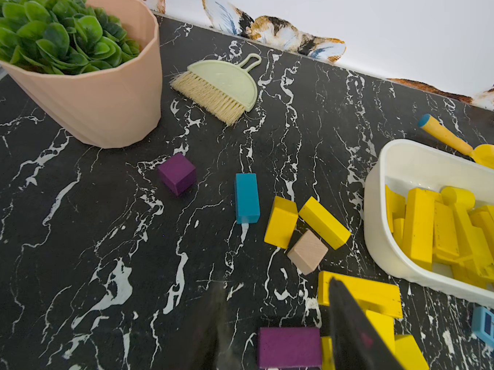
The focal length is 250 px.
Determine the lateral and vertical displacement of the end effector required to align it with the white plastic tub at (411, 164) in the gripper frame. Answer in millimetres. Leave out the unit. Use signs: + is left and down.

(-188, 79)

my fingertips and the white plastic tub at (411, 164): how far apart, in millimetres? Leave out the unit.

315

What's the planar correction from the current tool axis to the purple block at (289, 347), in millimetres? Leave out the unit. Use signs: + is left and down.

(-10, 160)

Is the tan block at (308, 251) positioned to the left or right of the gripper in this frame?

right

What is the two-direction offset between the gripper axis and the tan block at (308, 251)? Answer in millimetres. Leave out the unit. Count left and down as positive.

(-32, 114)

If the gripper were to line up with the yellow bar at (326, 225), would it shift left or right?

right

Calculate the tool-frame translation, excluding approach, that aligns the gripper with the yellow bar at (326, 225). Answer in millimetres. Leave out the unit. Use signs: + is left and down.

(-55, 107)

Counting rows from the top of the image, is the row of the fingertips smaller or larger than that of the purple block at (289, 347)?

smaller

